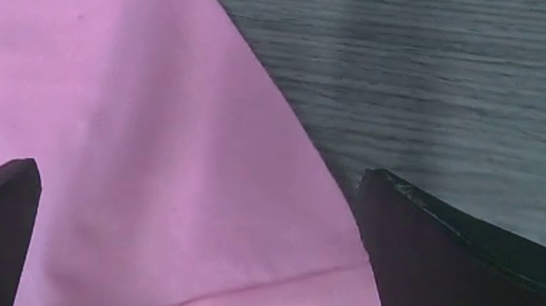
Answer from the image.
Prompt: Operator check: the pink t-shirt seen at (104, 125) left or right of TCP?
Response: left

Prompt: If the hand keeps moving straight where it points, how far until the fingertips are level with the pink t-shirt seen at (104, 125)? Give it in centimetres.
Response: 4.0 cm

